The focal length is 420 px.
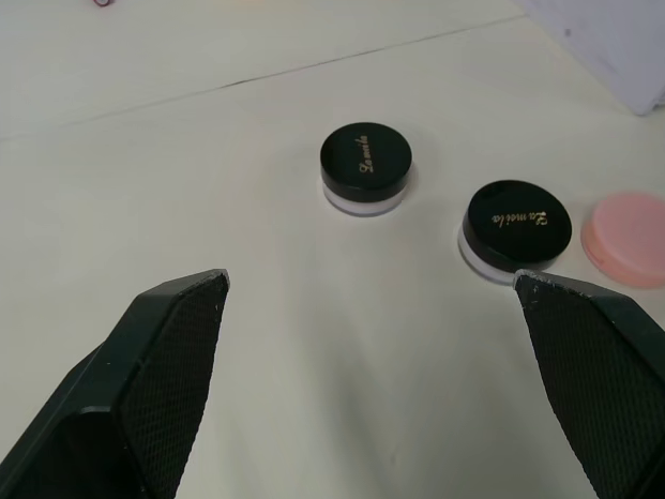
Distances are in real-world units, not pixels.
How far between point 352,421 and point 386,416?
0.048 ft

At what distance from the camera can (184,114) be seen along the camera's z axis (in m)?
0.30

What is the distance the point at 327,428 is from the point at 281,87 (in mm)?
236

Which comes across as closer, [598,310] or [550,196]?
[598,310]

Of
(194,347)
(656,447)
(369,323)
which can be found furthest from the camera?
(369,323)

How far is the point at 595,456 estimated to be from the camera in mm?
71

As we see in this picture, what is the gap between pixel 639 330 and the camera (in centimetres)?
6.6

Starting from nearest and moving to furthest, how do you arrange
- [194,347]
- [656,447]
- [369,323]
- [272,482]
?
[656,447] → [194,347] → [272,482] → [369,323]

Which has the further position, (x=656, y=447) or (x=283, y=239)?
(x=283, y=239)

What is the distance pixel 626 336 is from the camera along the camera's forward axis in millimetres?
65

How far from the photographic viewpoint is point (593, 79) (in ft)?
0.99

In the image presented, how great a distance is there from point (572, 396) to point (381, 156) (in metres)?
0.18

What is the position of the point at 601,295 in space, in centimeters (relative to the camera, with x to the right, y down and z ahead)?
(4.8, 0.8, 7.5)

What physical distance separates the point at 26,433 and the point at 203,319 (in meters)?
0.04

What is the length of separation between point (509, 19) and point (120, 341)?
1.287ft

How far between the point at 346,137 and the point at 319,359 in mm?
127

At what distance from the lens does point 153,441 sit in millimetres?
63

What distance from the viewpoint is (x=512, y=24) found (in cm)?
34.3

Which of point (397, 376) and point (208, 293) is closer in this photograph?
point (208, 293)

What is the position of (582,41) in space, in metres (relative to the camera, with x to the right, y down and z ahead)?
(0.189, -0.158, 0.315)

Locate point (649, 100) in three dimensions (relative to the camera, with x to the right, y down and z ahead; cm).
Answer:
(21.4, -10.1, 28.1)

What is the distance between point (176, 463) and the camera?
7.0cm

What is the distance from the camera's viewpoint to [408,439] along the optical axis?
0.582ft
